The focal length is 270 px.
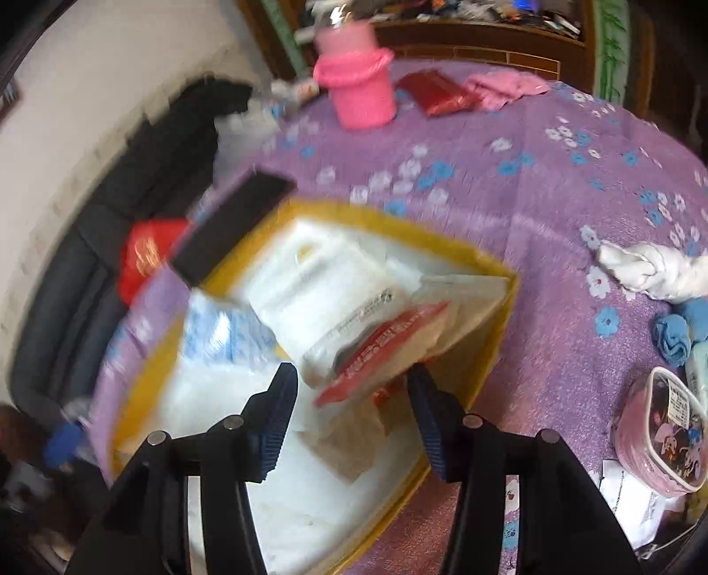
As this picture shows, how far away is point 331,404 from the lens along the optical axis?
0.375ft

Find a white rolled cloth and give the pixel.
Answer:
(646,270)

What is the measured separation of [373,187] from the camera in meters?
0.24

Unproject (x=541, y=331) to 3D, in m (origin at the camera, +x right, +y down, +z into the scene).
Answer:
(0.117, 0.020, 0.140)

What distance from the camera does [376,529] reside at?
0.08m

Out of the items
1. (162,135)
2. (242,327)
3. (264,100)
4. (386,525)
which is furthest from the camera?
(264,100)

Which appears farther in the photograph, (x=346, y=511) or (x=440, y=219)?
(x=440, y=219)

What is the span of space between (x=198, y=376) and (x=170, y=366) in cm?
2.6

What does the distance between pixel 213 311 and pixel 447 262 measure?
15.9 cm

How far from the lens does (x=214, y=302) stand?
180 millimetres

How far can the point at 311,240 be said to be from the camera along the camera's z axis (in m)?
0.21

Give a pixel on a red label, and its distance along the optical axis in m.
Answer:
(385,354), 0.116 m

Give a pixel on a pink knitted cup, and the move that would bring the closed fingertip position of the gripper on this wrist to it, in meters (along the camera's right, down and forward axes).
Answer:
(361, 89), offset (0.008, -0.278, 0.116)

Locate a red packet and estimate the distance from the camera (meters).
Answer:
(436, 93), 0.283 meters

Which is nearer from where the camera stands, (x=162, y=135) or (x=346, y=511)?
(x=346, y=511)

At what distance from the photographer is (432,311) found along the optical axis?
0.12 meters

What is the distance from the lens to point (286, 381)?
100 millimetres

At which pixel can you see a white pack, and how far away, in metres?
[336,288], 0.156 metres

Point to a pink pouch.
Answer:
[659,434]

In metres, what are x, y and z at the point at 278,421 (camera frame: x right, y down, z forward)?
(-0.025, 0.041, 0.083)

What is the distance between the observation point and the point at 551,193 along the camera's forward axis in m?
0.19

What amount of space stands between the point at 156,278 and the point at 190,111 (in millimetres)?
1037

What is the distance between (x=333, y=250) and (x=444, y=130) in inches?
8.89
